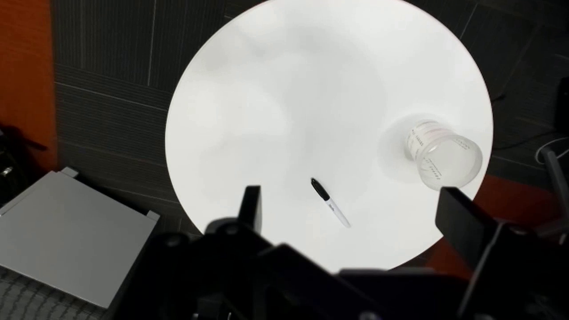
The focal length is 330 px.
the cup physical width = 121 mm
foreground pick, the pen vs the cup = The cup
spatial distance the pen seen at (x=331, y=203) to the cup seen at (x=446, y=156) = 234 mm
